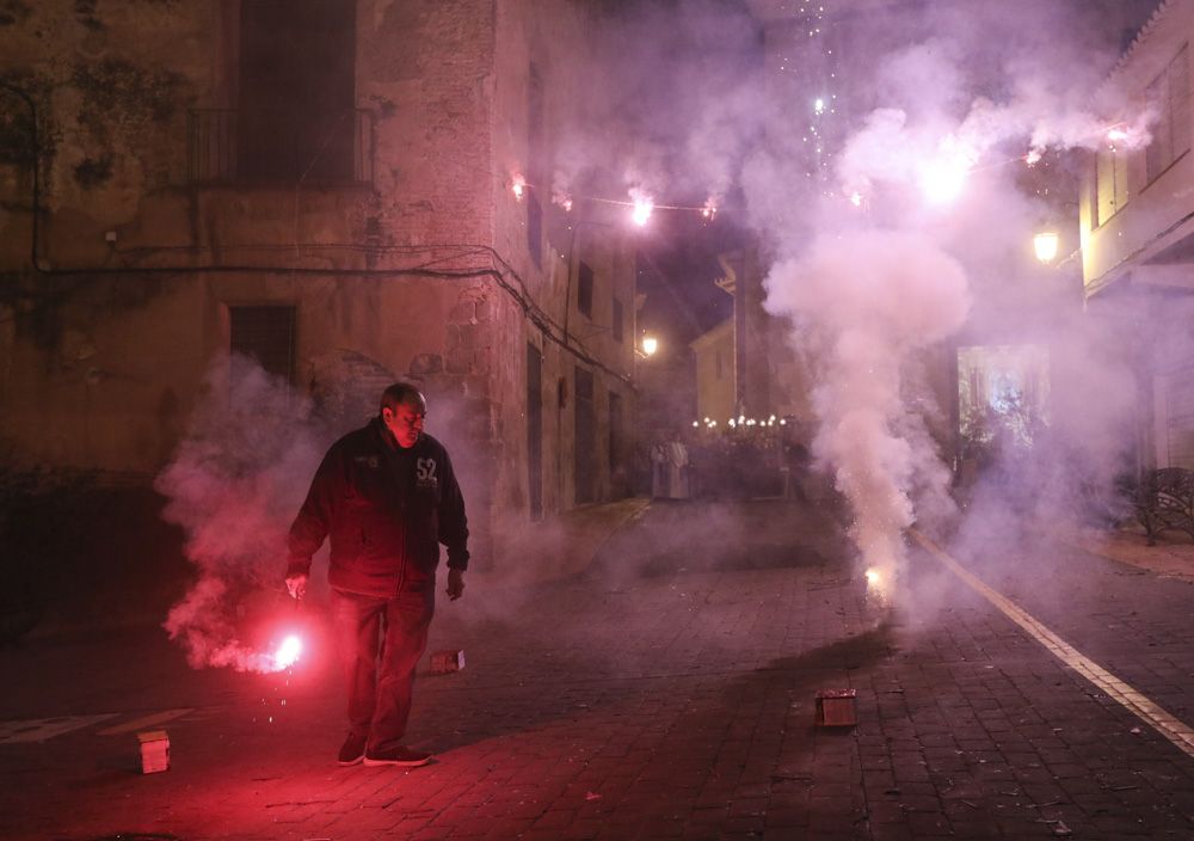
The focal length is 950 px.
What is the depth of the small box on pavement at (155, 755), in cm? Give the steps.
Opposite edges: (153, 730), (153, 774)
True span ≈ 21.5 cm
Span in the image = 774 - 730 = 44 px
Depth = focal length * true span / span in the image = 950 * 21.5 / 44 = 464.2 cm
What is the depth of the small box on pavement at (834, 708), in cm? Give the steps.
Opposite edges: (815, 708), (857, 709)
True span ≈ 20.6 cm
Span in the image = sqrt((857 - 815)^2 + (709 - 708)^2) = 42 px
Depth = focal length * true span / span in the image = 950 * 20.6 / 42 = 466.0 cm
